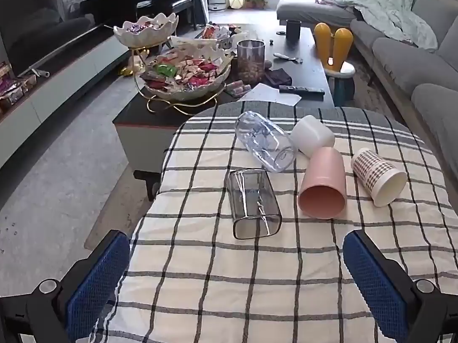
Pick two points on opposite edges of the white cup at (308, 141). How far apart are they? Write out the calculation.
True size ≈ 6.6 cm
Endpoints: (300, 151), (323, 124)
Size in the image = √((323 - 300)² + (151 - 124)²) = 35 px
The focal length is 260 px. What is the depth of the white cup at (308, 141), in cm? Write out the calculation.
Depth = focal length × true size / size in the image = 260 × 6.6 / 35 = 49.0 cm
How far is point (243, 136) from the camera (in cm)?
46.7
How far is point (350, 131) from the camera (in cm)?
53.6
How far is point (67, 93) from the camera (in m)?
1.408
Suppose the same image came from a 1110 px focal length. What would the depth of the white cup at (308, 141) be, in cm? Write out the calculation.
Depth = focal length × true size / size in the image = 1110 × 6.6 / 35 = 209.3 cm
